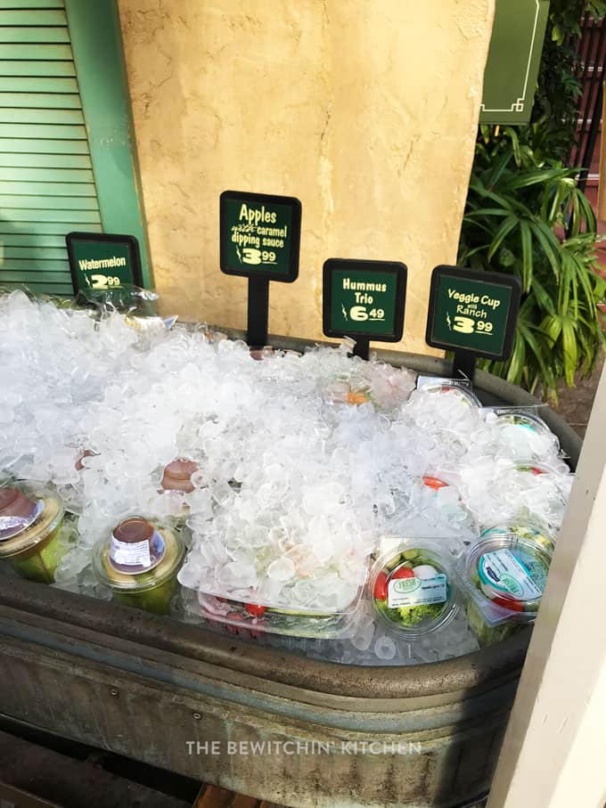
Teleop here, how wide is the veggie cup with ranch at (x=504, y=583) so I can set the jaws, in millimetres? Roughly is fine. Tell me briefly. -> Approximately 86 mm.
